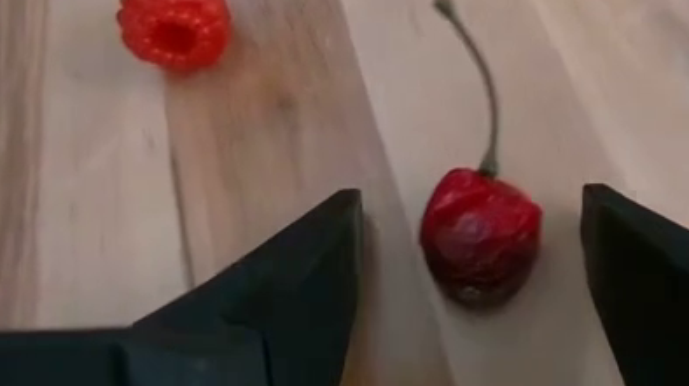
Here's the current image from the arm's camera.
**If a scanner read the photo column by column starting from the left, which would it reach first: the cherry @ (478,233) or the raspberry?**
the raspberry

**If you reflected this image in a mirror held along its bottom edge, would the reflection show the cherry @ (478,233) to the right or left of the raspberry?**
right

